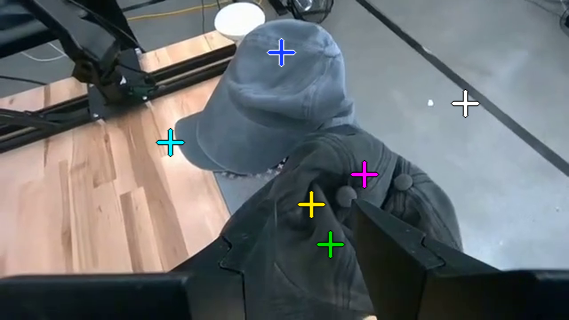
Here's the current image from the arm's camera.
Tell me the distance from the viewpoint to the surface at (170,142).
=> 59.5 cm
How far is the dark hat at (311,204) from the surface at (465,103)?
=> 189.2 cm
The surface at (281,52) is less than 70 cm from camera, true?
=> yes
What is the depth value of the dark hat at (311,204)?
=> 20.8 cm
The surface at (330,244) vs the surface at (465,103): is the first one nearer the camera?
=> yes
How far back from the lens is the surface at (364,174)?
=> 22.7 cm
